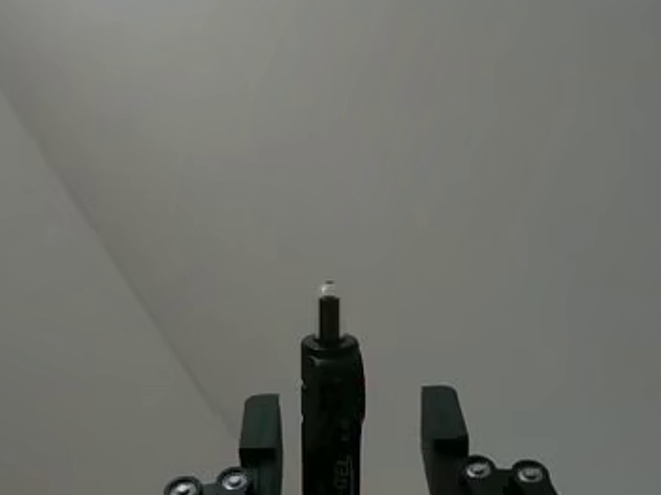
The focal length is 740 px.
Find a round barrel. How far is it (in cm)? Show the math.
Pixel: (330, 424)
Opposite edges: (302, 430), (362, 430)
Apparent size = 362 - 302 = 60 px
True size ≈ 1.2 cm
Depth = focal length · true size / apparent size = 740 · 1.2 / 60 = 14.8 cm
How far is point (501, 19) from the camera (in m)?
0.375
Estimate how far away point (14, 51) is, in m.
0.690
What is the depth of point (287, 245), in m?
0.576
